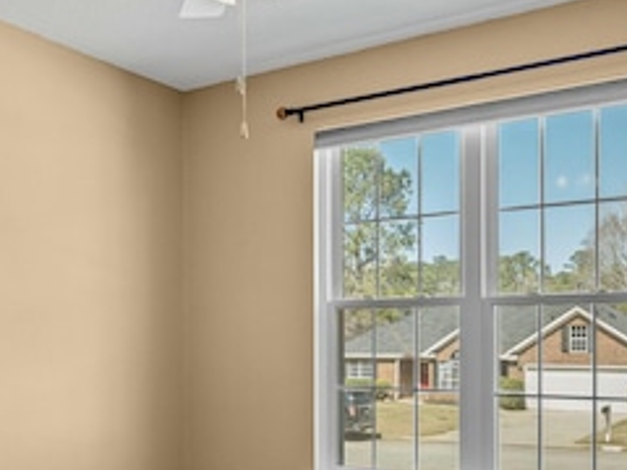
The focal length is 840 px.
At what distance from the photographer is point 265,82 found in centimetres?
454

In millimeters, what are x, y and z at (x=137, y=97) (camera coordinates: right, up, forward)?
(-946, 723, 4478)

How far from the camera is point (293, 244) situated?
14.3 feet

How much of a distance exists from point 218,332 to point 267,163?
3.10 feet

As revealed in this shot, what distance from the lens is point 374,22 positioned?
155 inches

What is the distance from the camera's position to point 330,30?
13.2 ft

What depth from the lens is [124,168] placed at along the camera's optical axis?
4.35m

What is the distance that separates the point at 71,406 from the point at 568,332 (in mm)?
2254

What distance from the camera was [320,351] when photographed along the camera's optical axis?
4.26 meters

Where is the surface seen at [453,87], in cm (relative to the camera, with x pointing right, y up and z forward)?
(59, 64, 399)

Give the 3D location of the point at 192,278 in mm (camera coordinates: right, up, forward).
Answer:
(-687, -243, 4673)

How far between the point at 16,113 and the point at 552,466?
2803 millimetres

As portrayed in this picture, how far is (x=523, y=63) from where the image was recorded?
3840mm

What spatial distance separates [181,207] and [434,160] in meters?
1.43

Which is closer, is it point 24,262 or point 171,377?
point 24,262

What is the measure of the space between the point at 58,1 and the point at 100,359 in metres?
1.69

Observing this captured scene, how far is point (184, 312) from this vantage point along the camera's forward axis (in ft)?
15.3

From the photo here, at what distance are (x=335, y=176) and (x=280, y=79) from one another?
0.59 metres

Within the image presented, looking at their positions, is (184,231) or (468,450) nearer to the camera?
(468,450)

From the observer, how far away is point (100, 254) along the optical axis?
4142mm

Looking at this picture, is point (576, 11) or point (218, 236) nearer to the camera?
point (576, 11)
